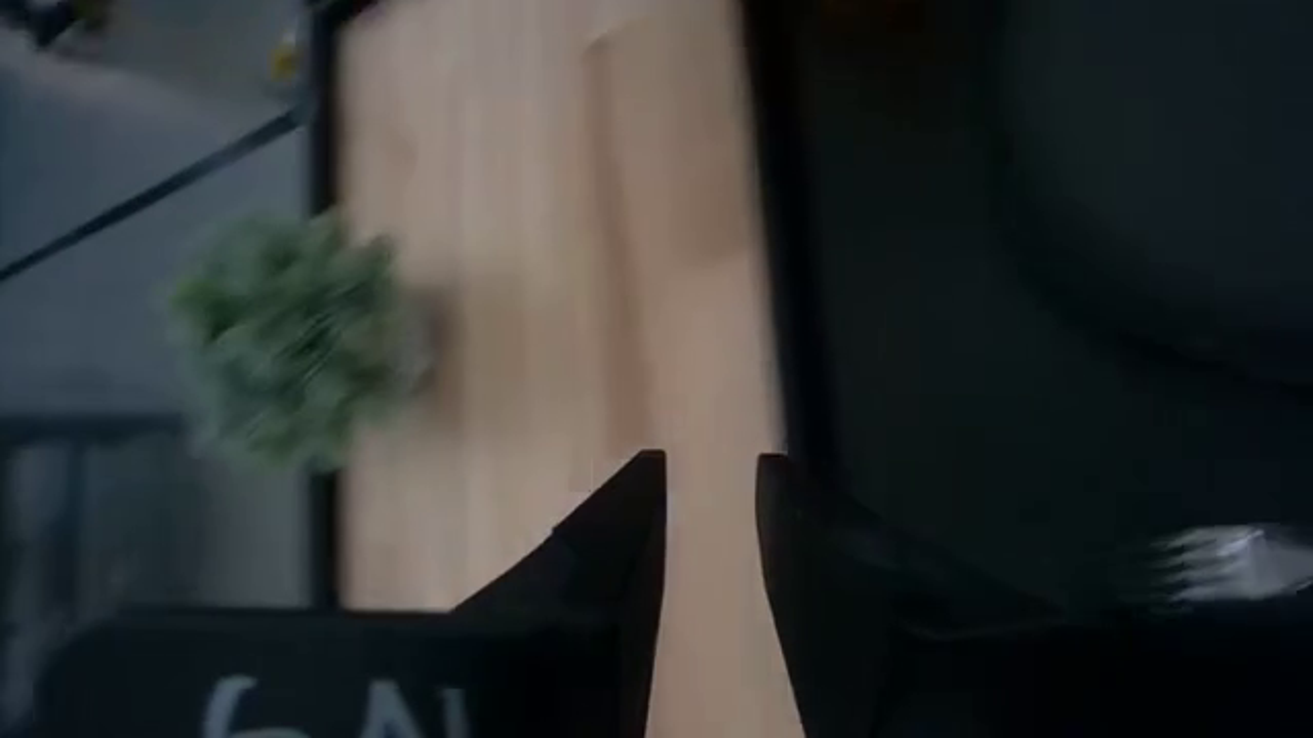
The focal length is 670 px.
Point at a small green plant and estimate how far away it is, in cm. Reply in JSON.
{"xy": [290, 310], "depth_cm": 34.1}
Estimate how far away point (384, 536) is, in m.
0.466
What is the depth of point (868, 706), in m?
0.067
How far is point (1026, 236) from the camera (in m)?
0.265
